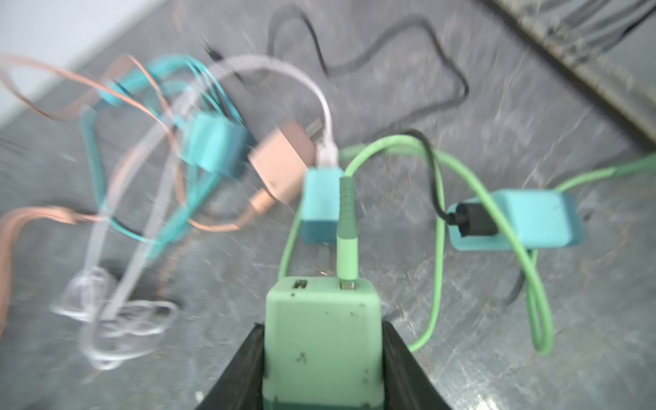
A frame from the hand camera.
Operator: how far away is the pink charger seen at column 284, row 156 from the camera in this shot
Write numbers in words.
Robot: One hundred sixty-seven millimetres
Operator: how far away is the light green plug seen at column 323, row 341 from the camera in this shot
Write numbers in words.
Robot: Seventy-three millimetres
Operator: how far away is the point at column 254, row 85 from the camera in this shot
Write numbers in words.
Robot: Two hundred nineteen millimetres
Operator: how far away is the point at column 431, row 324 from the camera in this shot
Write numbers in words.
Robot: One hundred forty-nine millimetres
